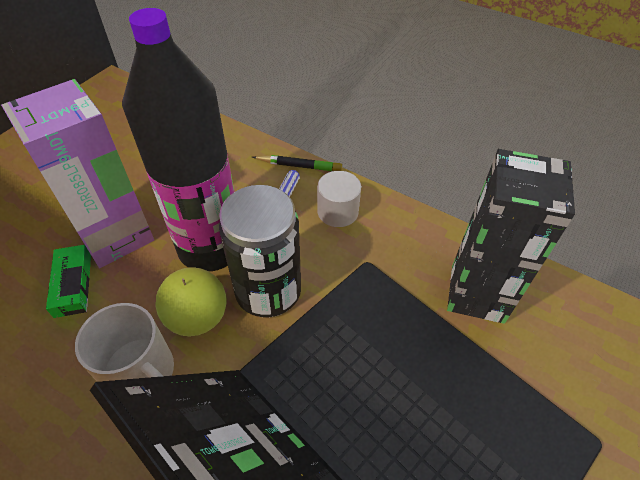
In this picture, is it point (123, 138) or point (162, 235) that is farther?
point (123, 138)

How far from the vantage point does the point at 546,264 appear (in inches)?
25.06

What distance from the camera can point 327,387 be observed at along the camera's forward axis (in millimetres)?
521

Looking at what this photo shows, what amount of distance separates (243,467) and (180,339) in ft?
0.724

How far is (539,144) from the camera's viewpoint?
2.168 meters

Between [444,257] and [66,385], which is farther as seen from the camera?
[444,257]

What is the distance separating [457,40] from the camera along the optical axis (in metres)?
2.688

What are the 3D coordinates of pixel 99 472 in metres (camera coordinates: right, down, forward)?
(-0.215, 0.227, 0.478)

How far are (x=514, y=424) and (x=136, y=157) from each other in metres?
0.628

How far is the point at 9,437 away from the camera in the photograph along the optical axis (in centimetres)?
49.8

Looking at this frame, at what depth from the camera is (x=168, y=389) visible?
409 millimetres

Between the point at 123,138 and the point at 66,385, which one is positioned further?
the point at 123,138

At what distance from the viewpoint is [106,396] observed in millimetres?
350

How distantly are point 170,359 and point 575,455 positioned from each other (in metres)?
0.425

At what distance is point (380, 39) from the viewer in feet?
8.815

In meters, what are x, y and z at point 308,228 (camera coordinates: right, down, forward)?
(-0.016, -0.016, 0.670)

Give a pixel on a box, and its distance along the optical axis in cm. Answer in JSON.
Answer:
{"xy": [82, 168], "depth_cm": 51.7}

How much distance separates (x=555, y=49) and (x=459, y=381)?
2.670 metres
